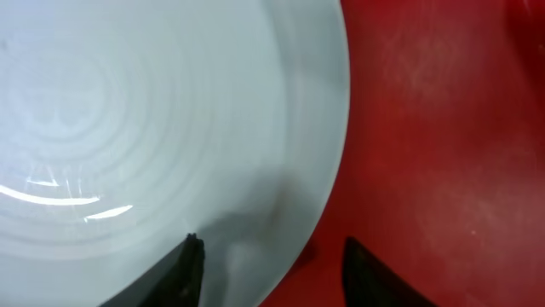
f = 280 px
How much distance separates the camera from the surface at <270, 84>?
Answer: 10.3 cm
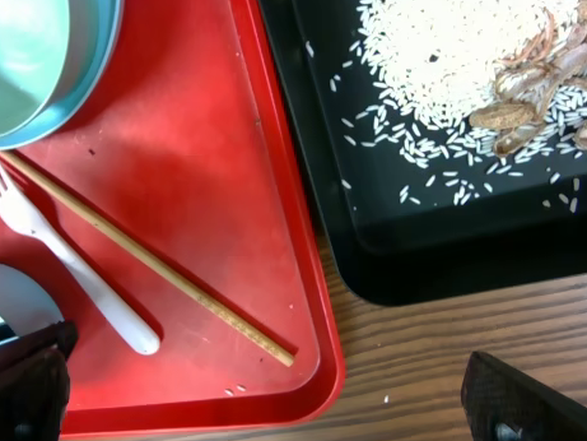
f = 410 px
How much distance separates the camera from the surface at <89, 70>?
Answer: 19.0 cm
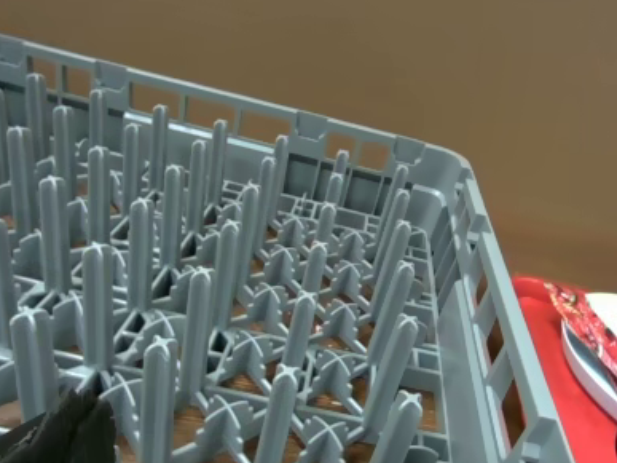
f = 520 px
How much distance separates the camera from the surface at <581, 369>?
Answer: 36.0 cm
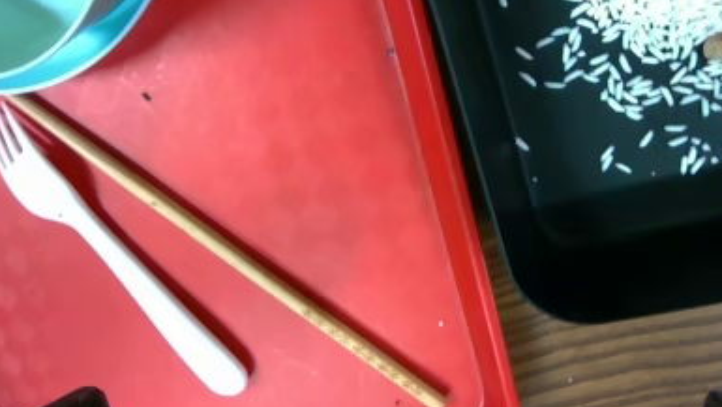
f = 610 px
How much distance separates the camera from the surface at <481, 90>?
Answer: 19.5 cm
